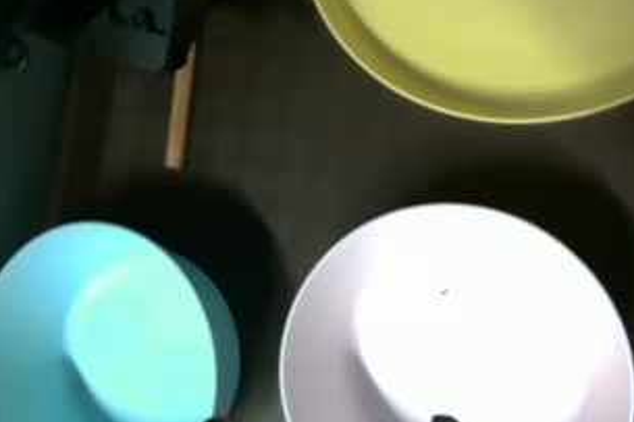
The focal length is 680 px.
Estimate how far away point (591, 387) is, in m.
0.245
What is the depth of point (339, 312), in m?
0.270
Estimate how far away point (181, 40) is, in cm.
23.0
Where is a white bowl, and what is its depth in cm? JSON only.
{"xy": [456, 323], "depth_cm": 27.1}
